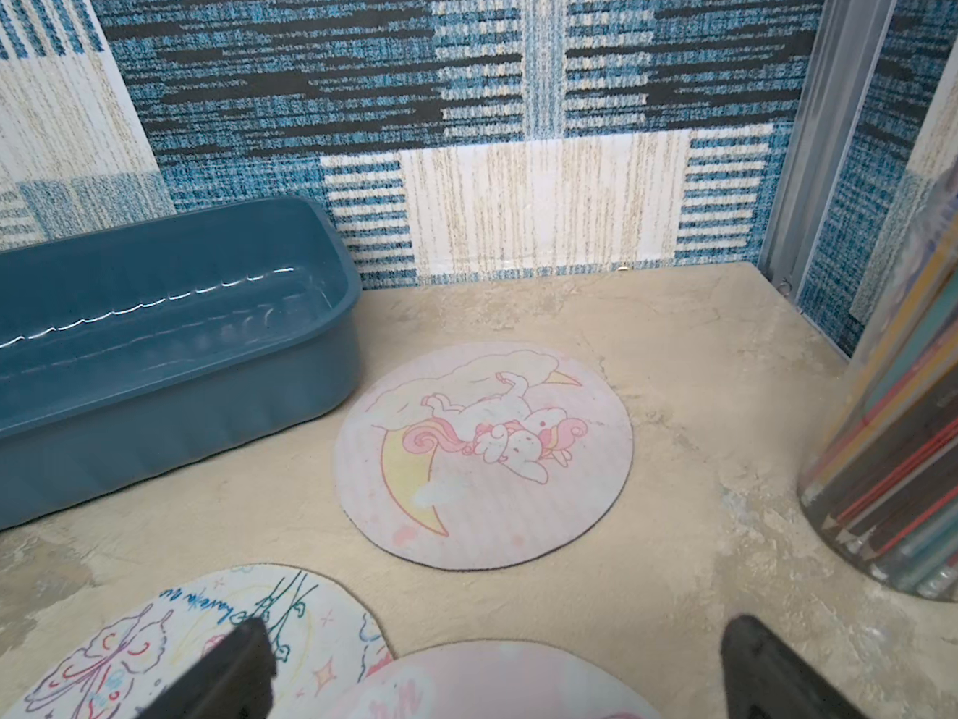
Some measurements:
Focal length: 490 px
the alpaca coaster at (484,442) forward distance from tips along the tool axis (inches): 7.4
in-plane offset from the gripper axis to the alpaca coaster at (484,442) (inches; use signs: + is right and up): -0.4, -3.2
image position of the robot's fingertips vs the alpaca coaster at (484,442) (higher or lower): lower
